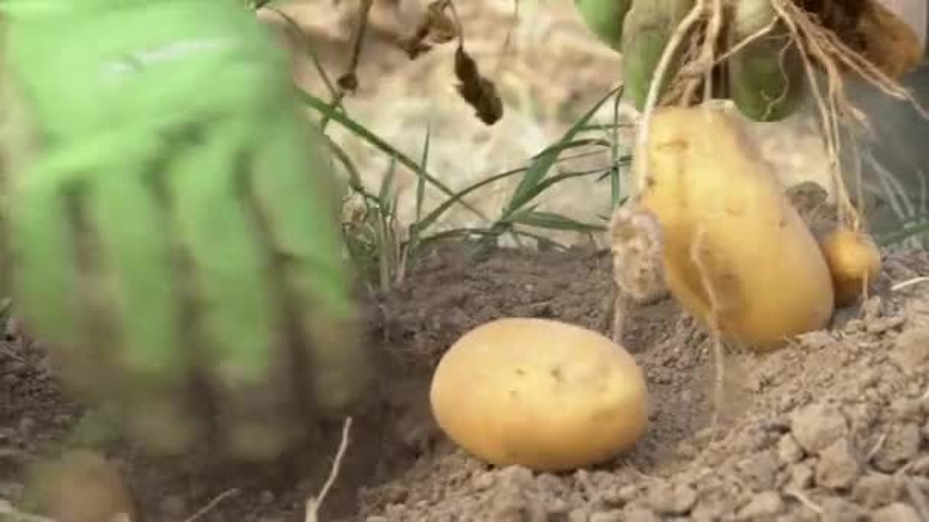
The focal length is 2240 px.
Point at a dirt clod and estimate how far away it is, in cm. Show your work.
Position in the image: (818, 426)
Edge pixels: (793, 434), (845, 420)
Span in the image = √((845 - 793)² + (434 - 420)²) = 54 px
Actual span ≈ 1.8 cm
Depth = focal length · actual span / span in the image = 2240 · 1.8 / 54 = 74.7 cm
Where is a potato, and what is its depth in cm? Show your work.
Position in the image: (732, 229)
Edge pixels: (662, 110), (790, 336)
Span in the image = √((790 - 662)² + (336 - 110)²) = 260 px
Actual span ≈ 9.3 cm
Depth = focal length · actual span / span in the image = 2240 · 9.3 / 260 = 80.1 cm
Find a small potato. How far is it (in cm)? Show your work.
Position in the image: (540, 396)
Edge pixels: (433, 383), (647, 406)
Span in the image = √((647 - 433)² + (406 - 383)²) = 215 px
Actual span ≈ 7.2 cm
Depth = focal length · actual span / span in the image = 2240 · 7.2 / 215 = 75.0 cm
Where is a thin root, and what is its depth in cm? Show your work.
Position in the image: (712, 330)
Edge pixels: (700, 226), (717, 429)
Span in the image = √((717 - 700)² + (429 - 226)²) = 204 px
Actual span ≈ 7.0 cm
Depth = focal length · actual span / span in the image = 2240 · 7.0 / 204 = 76.9 cm
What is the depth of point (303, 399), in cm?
77.2
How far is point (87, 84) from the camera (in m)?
0.718
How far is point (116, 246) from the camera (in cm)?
71.9
